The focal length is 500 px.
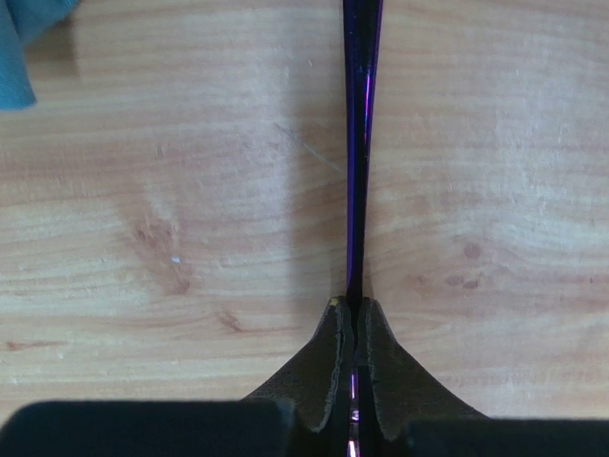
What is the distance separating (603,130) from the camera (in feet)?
0.391

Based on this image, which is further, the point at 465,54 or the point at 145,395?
the point at 145,395

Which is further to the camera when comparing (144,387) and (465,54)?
(144,387)

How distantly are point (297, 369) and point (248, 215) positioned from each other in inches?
2.45

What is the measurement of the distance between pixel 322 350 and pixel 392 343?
16mm

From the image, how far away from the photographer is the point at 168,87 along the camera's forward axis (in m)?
0.131

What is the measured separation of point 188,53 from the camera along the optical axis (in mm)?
126

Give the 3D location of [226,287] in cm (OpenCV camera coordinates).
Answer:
(-2.3, 1.8, 15.4)

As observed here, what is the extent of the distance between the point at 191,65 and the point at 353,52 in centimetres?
4.0

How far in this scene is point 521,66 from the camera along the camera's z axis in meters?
0.116

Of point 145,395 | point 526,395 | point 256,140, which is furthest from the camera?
point 145,395

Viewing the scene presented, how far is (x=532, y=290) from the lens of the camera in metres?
0.141

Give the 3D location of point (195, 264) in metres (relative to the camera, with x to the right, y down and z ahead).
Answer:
(-0.033, 0.011, 0.153)

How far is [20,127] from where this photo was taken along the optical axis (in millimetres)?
141

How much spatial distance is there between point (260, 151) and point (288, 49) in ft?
0.089

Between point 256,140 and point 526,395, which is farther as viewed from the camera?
point 526,395

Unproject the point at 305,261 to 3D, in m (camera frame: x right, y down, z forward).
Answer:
(0.000, 0.010, 0.147)

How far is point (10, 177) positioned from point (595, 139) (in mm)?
160

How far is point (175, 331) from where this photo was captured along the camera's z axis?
16.4cm

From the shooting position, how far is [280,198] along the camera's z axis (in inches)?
5.49

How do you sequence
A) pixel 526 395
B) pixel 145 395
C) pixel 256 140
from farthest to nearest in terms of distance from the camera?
1. pixel 145 395
2. pixel 526 395
3. pixel 256 140

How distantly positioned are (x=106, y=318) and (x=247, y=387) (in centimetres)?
5.1

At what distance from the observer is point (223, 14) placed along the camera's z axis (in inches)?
4.78
